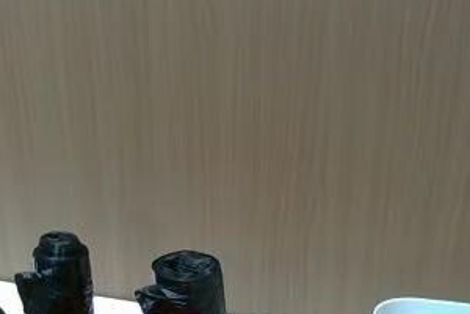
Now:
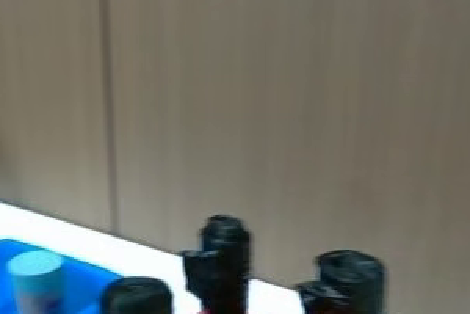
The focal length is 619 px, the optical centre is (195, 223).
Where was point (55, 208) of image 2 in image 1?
out of view
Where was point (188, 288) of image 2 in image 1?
[27, 311]
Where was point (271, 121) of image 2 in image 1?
[101, 136]
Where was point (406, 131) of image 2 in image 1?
[231, 133]
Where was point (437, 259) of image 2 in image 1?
[274, 253]
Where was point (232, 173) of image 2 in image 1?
[68, 192]
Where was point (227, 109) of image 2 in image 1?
[56, 127]
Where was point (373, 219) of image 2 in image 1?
[211, 222]
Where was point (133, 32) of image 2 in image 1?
out of view
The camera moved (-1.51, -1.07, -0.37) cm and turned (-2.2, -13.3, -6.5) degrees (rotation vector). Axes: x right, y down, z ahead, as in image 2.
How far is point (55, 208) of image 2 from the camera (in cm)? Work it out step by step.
Same point in image 1: out of view, so can't triangulate
Depth by eye ~ 86.0 cm
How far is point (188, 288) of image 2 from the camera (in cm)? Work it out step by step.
Same point in image 1: (27, 311)
Lens distortion: small
With the camera's turn undone = (27, 311) rotated by (2.2, 13.3, 6.5) degrees = (168, 273)
Disparity in x = 168 - 188 = -20 px
Pixels from centre = 168 - 195 = -27 px
Depth = (focal length * move right - pixels from centre * move ahead) / disparity = (619 * (-1.51) - (-27) * (-0.37)) / (-20) = (-934.69 - 9.99) / (-20) = -944.68 / (-20) = 47.2 cm
